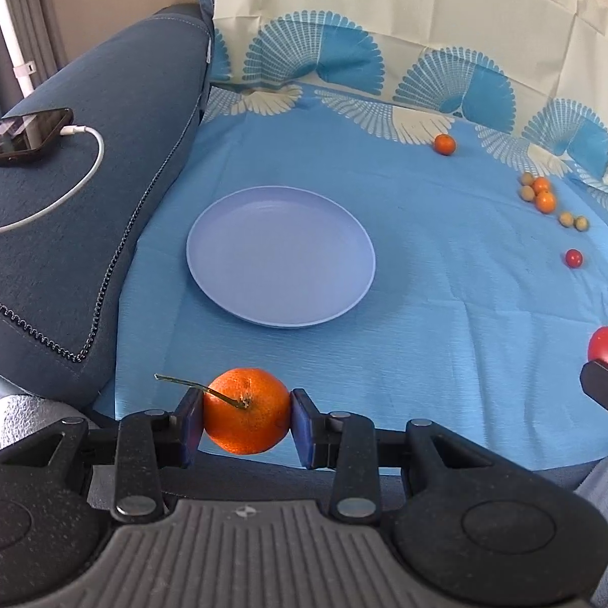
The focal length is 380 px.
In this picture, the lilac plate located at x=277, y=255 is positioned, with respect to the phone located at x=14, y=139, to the right.
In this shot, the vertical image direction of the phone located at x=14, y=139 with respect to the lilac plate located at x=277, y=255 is up.
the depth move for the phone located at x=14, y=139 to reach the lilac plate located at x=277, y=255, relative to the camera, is farther
